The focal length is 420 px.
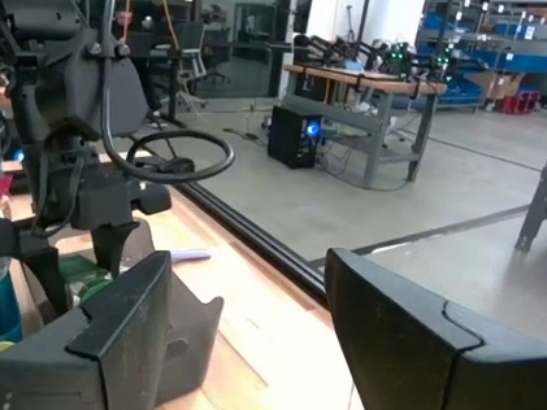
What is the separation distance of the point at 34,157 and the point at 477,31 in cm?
652.1

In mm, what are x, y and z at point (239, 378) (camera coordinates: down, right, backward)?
(157, -31, -382)

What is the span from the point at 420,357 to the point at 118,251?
0.35 meters

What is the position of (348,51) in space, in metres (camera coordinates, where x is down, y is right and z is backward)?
(-1.271, 0.609, -3.603)

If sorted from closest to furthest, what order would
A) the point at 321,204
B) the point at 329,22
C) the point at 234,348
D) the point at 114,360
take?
the point at 114,360 → the point at 234,348 → the point at 321,204 → the point at 329,22

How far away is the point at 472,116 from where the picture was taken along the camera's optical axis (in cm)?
611.7

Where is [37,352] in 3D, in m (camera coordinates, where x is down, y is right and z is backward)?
(0.021, -0.033, -0.056)

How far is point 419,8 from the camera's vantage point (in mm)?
4779

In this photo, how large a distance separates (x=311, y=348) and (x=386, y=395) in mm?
371

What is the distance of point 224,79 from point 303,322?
522.0 cm

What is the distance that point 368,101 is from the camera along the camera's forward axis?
3.60 m

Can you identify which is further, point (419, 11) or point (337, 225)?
point (419, 11)

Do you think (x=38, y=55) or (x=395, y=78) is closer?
(x=38, y=55)

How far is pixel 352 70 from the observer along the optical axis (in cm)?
338.2

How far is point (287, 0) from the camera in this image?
5.24 meters

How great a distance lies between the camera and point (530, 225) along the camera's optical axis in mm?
2749

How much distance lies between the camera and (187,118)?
4.77 meters

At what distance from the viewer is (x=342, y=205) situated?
3.06m

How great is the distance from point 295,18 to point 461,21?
10.574 ft

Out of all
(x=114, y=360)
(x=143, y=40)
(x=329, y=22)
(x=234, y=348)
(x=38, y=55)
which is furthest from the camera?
(x=329, y=22)

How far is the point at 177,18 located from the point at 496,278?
3.97m

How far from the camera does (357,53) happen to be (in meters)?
3.61

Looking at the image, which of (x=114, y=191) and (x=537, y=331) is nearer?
(x=114, y=191)
